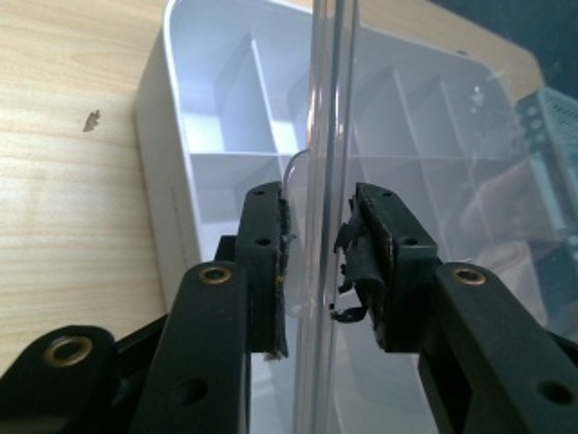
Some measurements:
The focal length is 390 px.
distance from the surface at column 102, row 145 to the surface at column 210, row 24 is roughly 91 millimetres
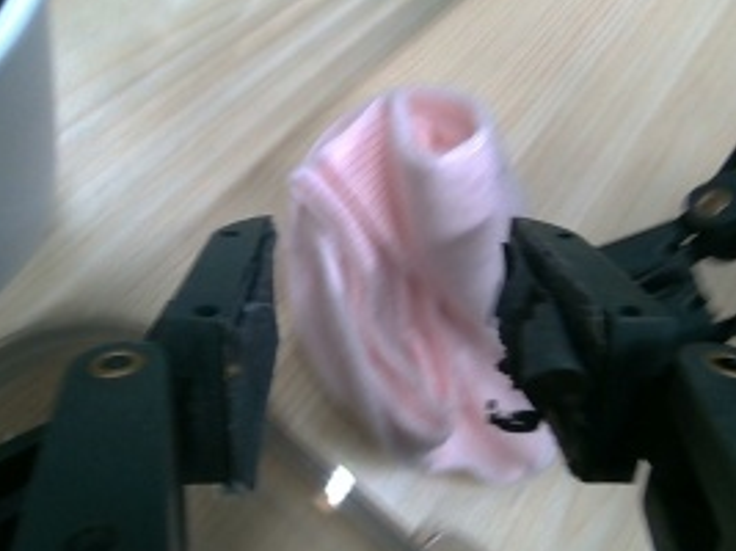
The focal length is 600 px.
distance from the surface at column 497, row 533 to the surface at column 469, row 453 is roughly 23 millimetres
